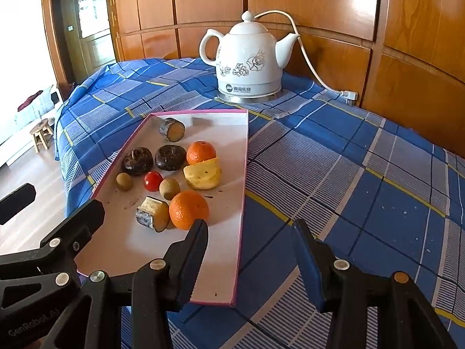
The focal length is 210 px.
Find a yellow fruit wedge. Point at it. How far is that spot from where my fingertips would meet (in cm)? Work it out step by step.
Where the fingertips would meet: pixel (250, 225), depth: about 12.9 cm
Yellow fruit wedge: pixel (202, 175), depth: about 24.0 cm
Forward = object depth - fingertip depth = 24.0 - 12.9 = 11.1 cm
Right of the fingertips: about -5.5 cm
Down from the fingertips: about -2.6 cm
Straight-line distance = sqrt(forward^2 + right^2 + down^2) = sqrt(11.1^2 + (-5.5)^2 + (-2.6)^2) = 12.7 cm
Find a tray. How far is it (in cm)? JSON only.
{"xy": [122, 245], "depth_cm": 19.2}
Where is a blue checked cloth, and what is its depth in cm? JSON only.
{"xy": [392, 200], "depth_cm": 24.5}
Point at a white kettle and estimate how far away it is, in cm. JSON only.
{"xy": [250, 60], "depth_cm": 37.7}
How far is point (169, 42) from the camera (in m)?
0.792
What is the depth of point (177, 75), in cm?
62.0
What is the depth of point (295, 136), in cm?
33.9
